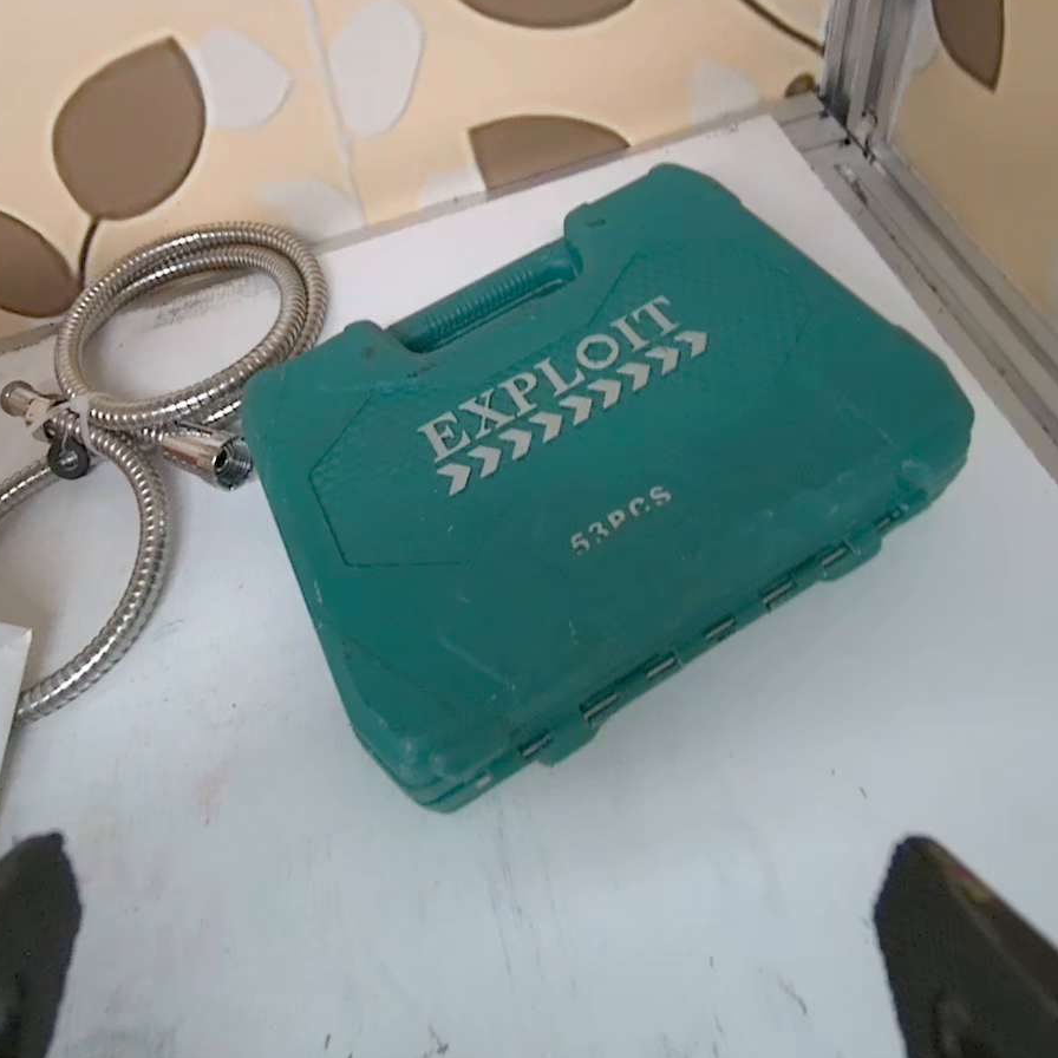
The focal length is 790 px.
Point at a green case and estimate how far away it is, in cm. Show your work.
Pixel: (569, 468)
Endpoints: (312, 616), (886, 320)
Size in the image = √((886 - 312)² + (616 - 320)²) = 646 px
Physical size ≈ 24.5 cm
Depth = focal length · physical size / size in the image = 790 · 24.5 / 646 = 30.0 cm
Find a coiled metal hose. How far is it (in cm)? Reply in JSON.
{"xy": [184, 423], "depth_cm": 39.3}
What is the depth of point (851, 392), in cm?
29.7
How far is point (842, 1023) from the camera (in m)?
0.232
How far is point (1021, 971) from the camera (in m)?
0.072
